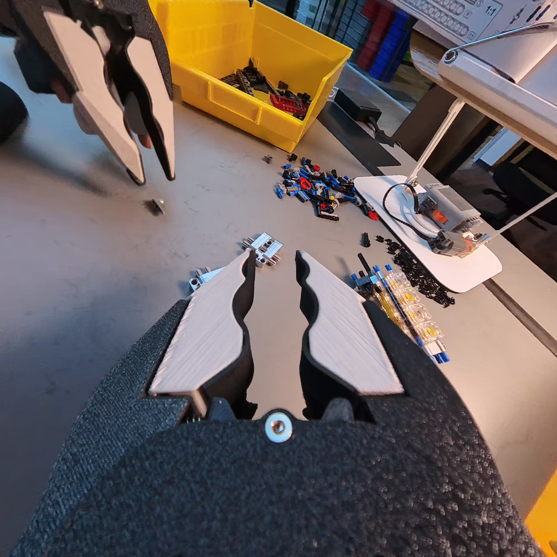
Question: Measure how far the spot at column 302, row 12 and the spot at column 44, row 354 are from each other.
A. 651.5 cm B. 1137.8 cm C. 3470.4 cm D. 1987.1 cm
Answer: A

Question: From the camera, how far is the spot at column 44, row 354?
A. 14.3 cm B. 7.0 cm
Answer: A

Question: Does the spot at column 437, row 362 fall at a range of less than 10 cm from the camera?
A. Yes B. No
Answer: B

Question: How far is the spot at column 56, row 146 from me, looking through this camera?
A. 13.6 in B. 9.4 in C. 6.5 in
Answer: B

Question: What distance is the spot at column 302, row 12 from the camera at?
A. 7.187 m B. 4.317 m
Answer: B

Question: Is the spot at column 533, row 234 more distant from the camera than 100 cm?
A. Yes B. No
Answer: A

